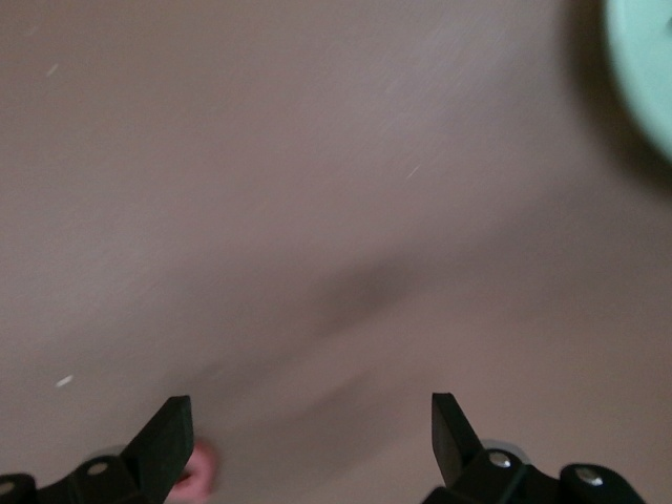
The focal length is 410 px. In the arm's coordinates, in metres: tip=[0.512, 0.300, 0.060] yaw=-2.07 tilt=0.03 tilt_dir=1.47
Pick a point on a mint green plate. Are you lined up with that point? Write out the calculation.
Mint green plate: pixel (637, 23)
Going straight down, the gripper lands at: (321, 346)
Gap right in the picture ~ 0.158 m
Gap up in the picture ~ 0.165 m
Picture right, in the arm's axes = (cos(yaw), sin(yaw)) = (cos(-2.07), sin(-2.07)) = (-0.479, -0.878)
Picture up, in the arm's axes = (-sin(yaw), cos(yaw)) = (0.878, -0.479)
Move = gap right * picture right + gap up * picture up = 0.158 * (-0.479, -0.878) + 0.165 * (0.878, -0.479) = (0.069, -0.218) m
New position = tip + move = (0.512, 0.300) + (0.069, -0.218) = (0.581, 0.082) m
Distance to move = sqrt(0.069**2 + (-0.218)**2) = 0.229 m
Lined up (within 0.02 m)? 0.229 >= 0.02, so no
